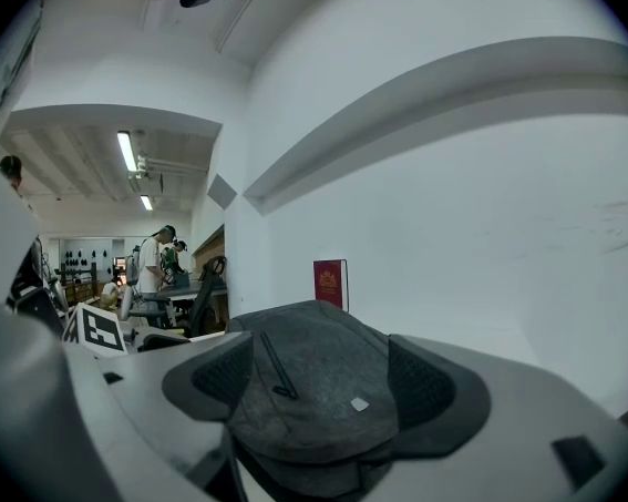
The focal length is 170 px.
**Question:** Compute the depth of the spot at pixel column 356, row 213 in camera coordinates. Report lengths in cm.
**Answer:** 63.1 cm.

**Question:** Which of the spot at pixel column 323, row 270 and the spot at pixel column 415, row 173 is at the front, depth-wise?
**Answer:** The spot at pixel column 415, row 173.

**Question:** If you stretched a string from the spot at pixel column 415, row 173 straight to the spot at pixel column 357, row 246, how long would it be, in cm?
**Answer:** 33.2 cm.

